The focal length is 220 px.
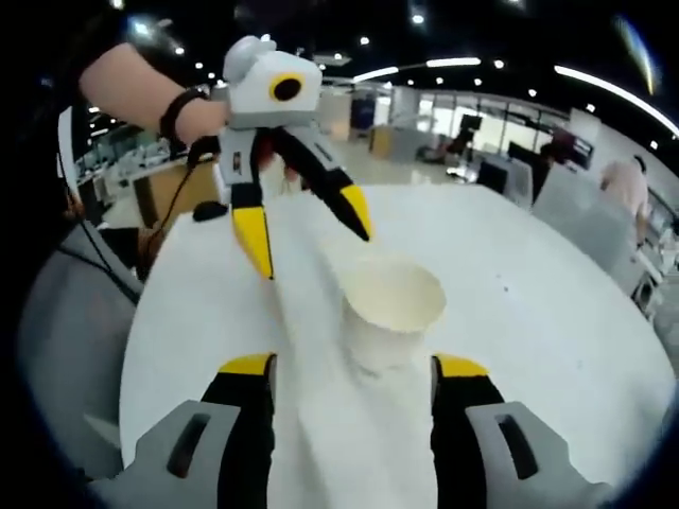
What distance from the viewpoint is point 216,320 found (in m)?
0.240

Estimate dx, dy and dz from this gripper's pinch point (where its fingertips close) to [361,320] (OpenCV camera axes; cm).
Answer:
(-0.4, -1.7, 0.6)

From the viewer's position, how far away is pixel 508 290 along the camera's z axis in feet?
1.048

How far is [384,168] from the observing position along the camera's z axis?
4.019 m

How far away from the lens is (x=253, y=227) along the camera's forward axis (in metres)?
0.135

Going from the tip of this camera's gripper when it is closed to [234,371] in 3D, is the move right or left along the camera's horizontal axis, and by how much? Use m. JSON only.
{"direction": "left", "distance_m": 0.061}

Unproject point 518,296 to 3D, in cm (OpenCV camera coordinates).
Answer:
(29.1, 6.7, 30.7)

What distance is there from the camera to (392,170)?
3.902 meters

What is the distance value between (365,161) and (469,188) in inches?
152.46

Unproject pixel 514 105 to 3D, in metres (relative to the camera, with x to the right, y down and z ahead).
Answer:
(3.618, -3.366, 3.080)

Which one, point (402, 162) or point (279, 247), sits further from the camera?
point (402, 162)

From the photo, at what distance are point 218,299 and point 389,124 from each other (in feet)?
18.075

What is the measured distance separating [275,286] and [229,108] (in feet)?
0.766

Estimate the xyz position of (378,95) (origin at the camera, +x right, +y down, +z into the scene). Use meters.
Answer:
(0.681, -3.901, 4.373)

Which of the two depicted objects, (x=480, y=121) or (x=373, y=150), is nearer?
(x=480, y=121)

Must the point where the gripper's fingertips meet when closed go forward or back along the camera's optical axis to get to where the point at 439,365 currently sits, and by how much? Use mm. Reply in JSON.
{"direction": "back", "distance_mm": 36}

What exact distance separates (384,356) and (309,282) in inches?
7.22

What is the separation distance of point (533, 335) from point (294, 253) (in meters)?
0.406

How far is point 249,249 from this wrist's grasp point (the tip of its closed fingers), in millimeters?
97

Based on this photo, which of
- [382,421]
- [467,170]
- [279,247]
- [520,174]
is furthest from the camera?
[467,170]

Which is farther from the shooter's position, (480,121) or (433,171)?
(433,171)

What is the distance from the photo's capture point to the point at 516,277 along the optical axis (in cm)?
35.0

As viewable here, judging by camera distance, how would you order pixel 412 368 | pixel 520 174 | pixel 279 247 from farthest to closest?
1. pixel 520 174
2. pixel 279 247
3. pixel 412 368

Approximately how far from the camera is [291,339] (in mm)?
234

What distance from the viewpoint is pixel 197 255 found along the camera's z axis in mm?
346

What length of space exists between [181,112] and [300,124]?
137 millimetres

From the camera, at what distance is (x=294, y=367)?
207 millimetres
